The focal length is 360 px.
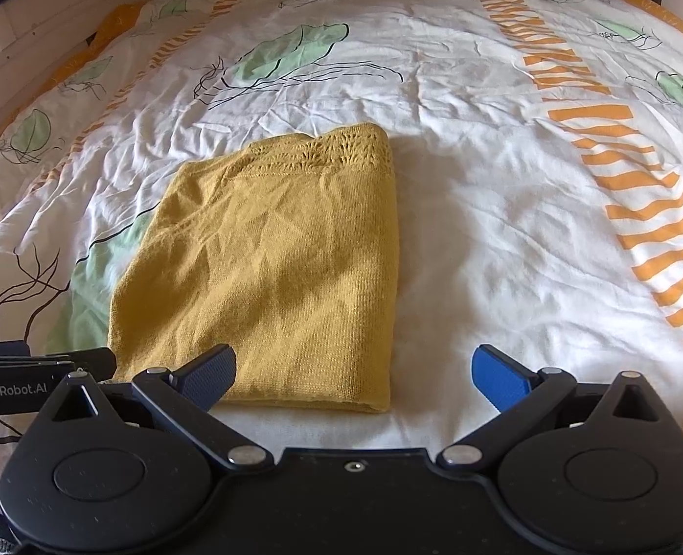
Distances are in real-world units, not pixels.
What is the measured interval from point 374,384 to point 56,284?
13.86 inches

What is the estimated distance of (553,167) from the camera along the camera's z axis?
0.814ft

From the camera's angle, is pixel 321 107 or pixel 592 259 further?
pixel 321 107

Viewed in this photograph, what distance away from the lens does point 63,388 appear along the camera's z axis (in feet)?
0.23

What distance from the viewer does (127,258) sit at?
11.83 inches

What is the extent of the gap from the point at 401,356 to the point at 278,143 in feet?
0.71

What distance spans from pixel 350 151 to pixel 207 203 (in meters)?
0.12

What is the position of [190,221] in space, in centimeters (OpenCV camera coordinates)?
(-11.8, -4.2, 26.5)

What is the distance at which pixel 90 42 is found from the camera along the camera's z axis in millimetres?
885

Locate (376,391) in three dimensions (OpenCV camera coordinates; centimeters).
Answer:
(1.7, 5.5, 16.8)

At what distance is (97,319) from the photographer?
10.25 inches

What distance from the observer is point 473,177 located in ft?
0.87

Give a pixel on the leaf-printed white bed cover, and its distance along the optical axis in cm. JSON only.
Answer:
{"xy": [499, 218], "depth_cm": 23.1}

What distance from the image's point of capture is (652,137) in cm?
24.3

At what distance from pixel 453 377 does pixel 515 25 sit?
60.3cm

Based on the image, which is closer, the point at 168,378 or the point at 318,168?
the point at 168,378

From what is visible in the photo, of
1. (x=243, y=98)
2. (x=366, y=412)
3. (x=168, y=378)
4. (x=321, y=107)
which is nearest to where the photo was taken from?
(x=168, y=378)

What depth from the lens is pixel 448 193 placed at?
0.26 meters
